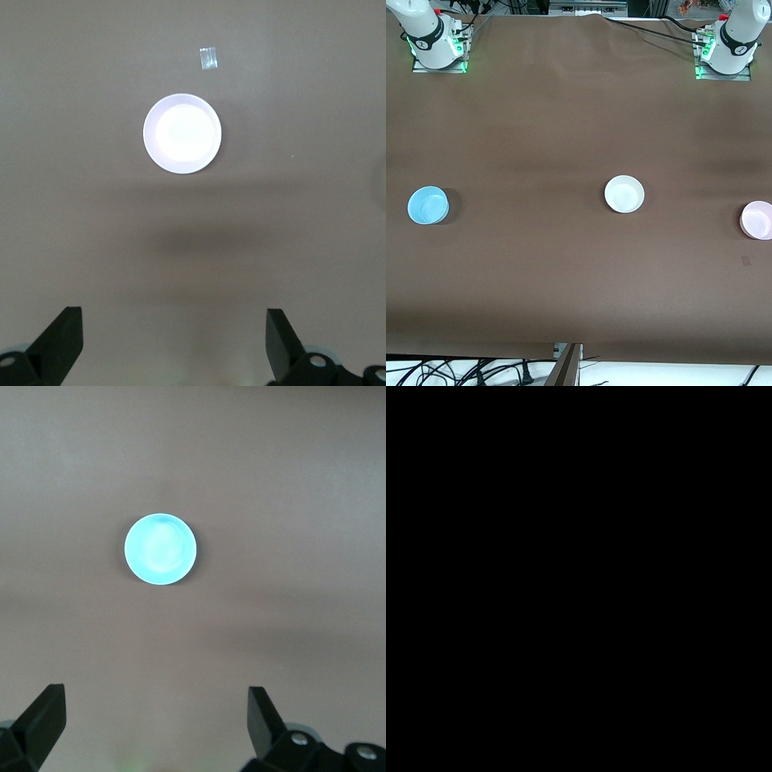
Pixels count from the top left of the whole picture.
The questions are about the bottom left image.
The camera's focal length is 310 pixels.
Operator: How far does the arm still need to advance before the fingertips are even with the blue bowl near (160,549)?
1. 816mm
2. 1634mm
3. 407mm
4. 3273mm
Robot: 3
